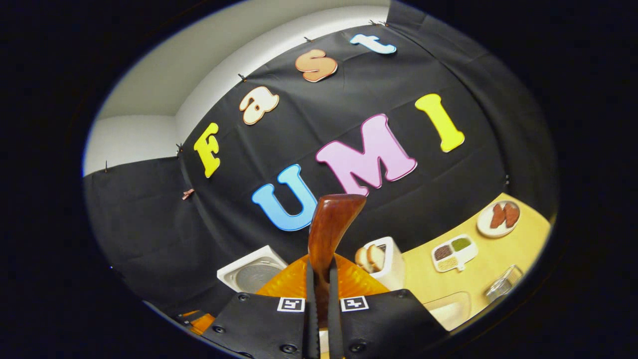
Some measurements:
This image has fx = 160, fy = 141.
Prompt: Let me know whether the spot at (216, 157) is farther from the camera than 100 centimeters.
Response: No.

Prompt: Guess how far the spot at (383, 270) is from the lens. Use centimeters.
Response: 36.4 centimeters.

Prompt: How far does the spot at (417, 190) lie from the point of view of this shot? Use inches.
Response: 23.2 inches.

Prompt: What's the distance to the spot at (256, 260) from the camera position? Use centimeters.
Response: 39.0 centimeters.

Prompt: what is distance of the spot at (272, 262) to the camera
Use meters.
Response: 0.405 meters.

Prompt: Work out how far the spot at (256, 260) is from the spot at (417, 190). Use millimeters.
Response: 676 millimeters.

